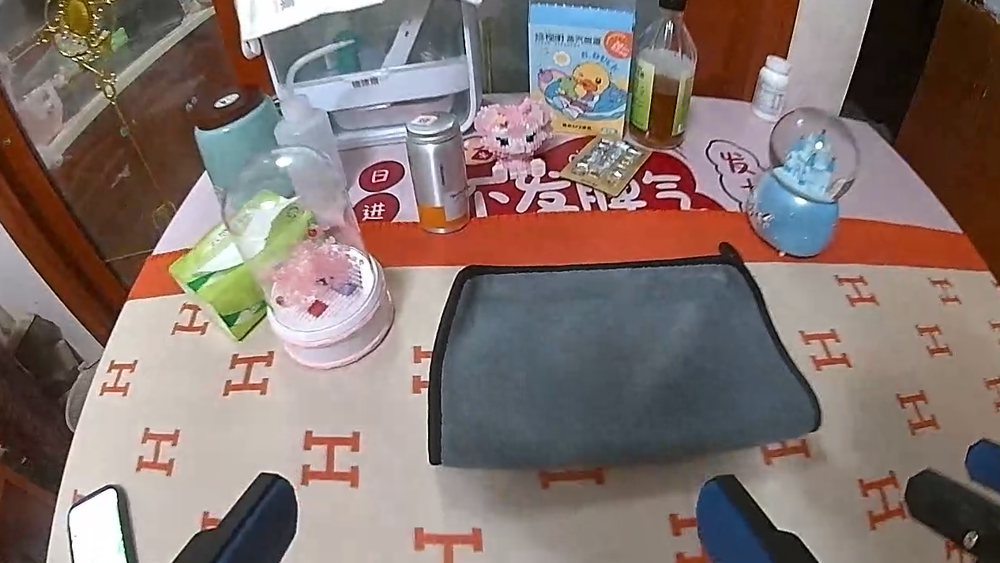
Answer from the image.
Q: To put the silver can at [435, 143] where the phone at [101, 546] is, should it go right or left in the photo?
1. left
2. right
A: 1
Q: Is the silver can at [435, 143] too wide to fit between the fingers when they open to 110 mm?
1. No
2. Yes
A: 1
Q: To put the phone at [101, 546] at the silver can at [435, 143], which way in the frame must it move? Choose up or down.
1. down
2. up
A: 2
